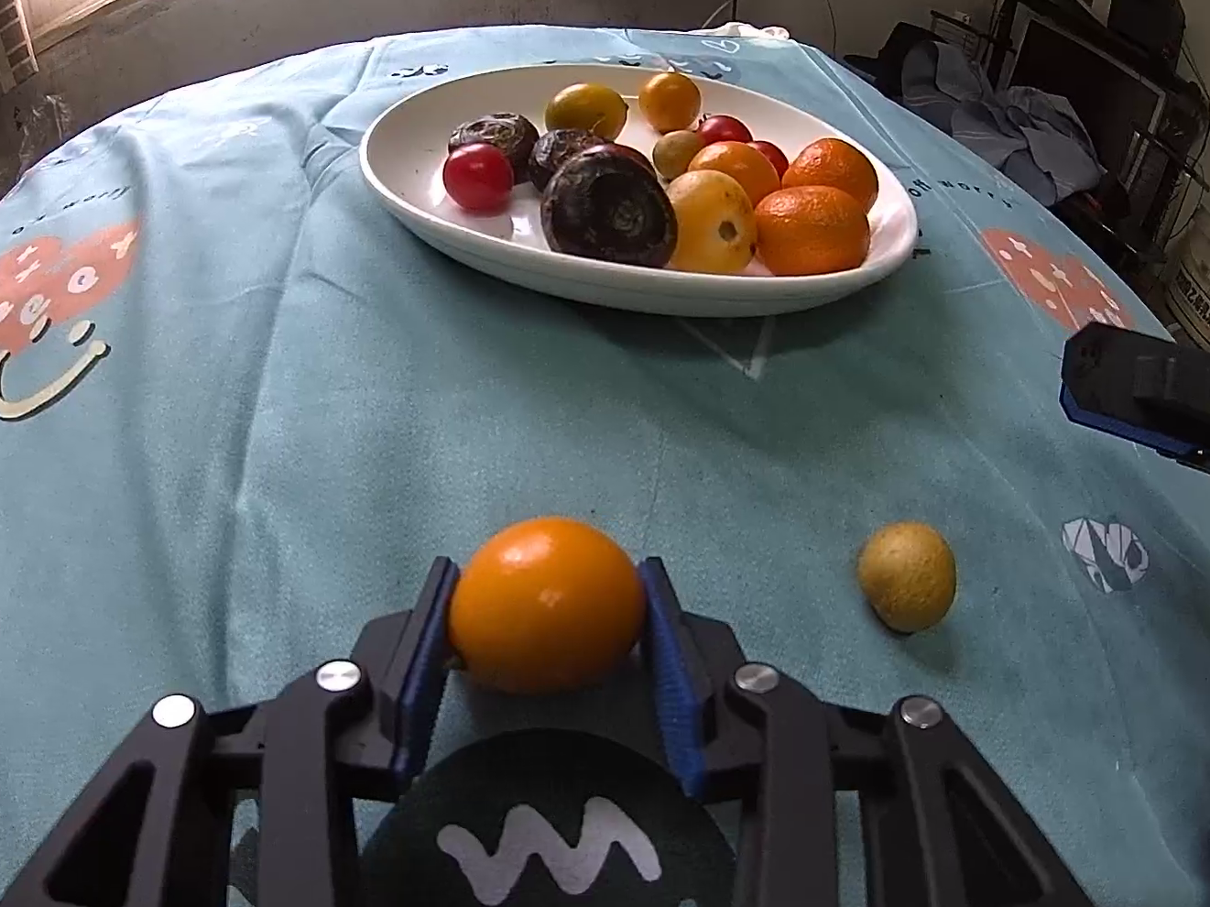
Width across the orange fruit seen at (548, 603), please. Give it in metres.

Around 0.037 meters across.

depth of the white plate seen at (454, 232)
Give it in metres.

Maybe 0.161 meters.

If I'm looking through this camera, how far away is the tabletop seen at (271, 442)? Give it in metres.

It's roughly 0.149 meters from the lens.

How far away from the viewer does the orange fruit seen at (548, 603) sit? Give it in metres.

0.094 meters.

